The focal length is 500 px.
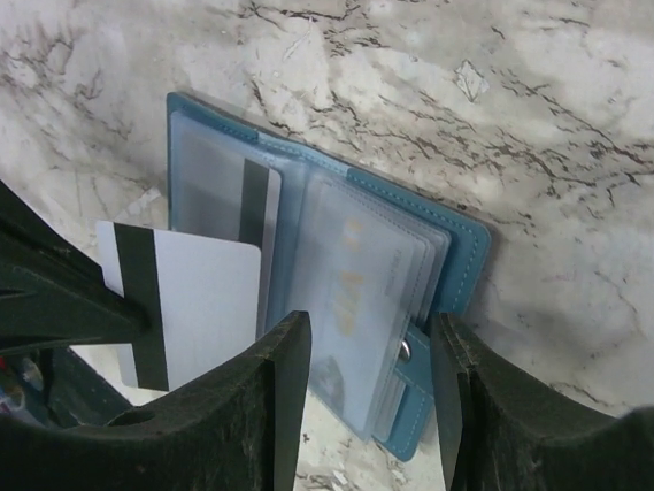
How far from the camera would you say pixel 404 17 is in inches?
6.12

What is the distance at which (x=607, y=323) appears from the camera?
0.140 m

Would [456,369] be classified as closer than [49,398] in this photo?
Yes

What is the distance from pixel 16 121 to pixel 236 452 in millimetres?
333

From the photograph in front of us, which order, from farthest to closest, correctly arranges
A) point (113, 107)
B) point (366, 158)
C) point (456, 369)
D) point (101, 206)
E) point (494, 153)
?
1. point (101, 206)
2. point (113, 107)
3. point (366, 158)
4. point (494, 153)
5. point (456, 369)

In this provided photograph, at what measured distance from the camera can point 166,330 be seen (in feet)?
0.650

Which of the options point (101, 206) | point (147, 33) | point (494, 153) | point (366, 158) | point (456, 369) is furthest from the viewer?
point (101, 206)

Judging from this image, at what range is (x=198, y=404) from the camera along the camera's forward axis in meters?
0.082

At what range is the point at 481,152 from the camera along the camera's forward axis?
0.496 feet

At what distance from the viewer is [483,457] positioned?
73mm

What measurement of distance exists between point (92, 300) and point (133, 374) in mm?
44

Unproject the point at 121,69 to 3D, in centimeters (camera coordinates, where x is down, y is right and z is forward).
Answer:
(-8.4, -9.7, 25.5)

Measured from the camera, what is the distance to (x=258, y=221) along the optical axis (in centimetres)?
20.3

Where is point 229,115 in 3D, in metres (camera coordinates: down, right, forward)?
(-0.054, -0.040, 0.217)

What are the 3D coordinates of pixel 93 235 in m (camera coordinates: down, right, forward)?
(-0.006, -0.139, 0.322)

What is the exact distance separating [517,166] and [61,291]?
15.6cm

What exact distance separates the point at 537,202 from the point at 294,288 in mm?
102

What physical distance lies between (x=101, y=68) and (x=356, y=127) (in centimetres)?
15.6

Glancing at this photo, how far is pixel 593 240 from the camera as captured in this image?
0.447 ft

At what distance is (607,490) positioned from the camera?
0.037 meters

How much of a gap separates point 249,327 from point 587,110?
0.137m

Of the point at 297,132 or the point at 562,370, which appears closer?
the point at 562,370

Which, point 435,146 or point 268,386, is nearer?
point 268,386
